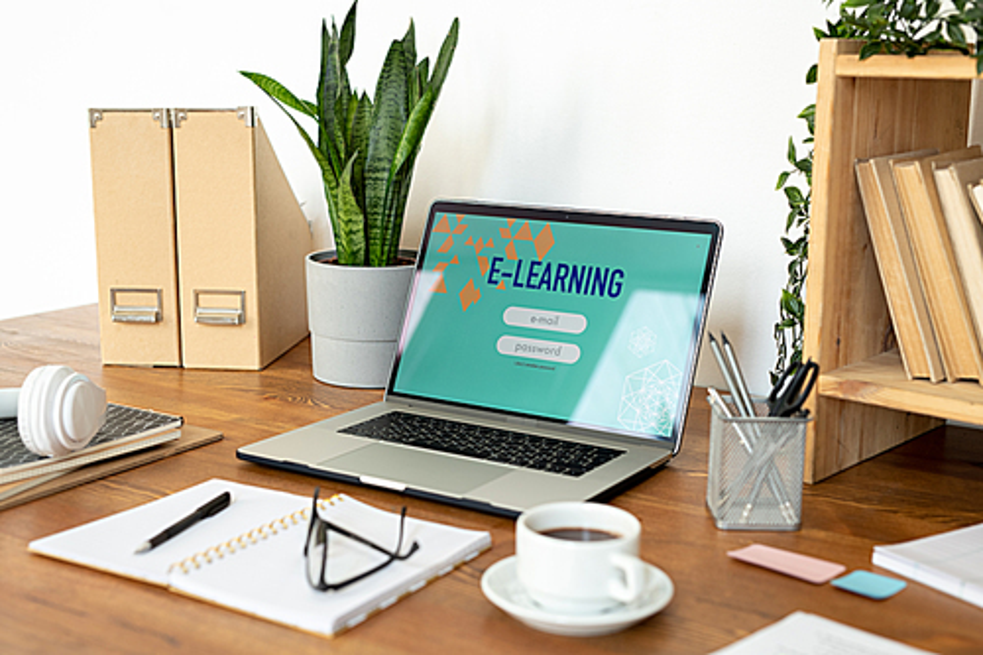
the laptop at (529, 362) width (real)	0.34m
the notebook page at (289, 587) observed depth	1.10m
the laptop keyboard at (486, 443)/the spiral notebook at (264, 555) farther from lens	the laptop keyboard
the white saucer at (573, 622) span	0.13m
